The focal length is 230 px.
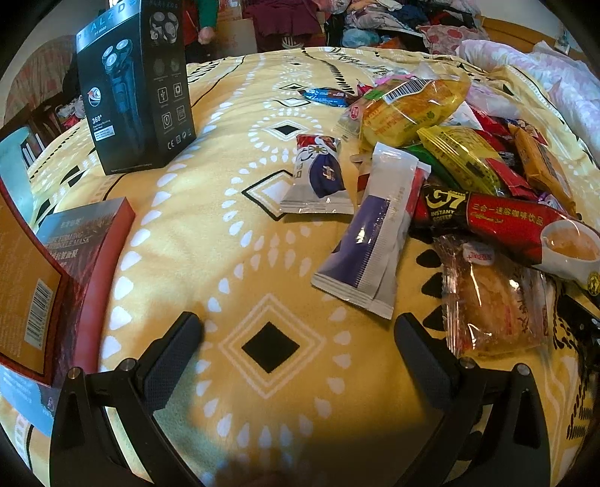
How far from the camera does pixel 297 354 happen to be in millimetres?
86

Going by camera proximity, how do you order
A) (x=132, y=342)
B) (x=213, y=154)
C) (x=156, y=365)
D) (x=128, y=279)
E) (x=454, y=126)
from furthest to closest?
(x=213, y=154), (x=454, y=126), (x=128, y=279), (x=132, y=342), (x=156, y=365)

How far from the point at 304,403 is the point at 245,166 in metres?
0.159

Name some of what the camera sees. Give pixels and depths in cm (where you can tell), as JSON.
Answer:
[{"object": "black shaver box", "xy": [135, 89], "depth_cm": 12.4}, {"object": "white-purple sachet", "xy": [369, 239], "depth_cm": 11.1}, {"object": "yellow patterned blanket", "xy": [195, 255], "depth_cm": 11.7}, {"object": "red-edged mask box", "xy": [67, 277]}, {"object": "clear-wrapped pastry", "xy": [491, 299]}, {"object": "small white-blue packet", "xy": [319, 180], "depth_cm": 13.5}]

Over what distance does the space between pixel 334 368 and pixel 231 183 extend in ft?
0.437

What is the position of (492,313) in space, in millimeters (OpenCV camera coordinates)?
(95, 32, 80)

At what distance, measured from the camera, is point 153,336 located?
89mm

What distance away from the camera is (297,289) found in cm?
10.5

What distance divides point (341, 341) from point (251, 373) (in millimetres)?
40

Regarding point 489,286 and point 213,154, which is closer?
point 489,286

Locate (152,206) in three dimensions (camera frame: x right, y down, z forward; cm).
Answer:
(-10.9, -3.2, 14.4)

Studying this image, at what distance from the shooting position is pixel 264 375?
81 mm

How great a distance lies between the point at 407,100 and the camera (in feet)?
0.425

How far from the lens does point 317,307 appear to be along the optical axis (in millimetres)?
100

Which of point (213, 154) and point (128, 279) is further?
point (213, 154)

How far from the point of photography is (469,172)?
11.2 centimetres

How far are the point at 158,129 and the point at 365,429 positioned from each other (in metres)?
0.255

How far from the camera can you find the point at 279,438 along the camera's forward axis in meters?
0.065
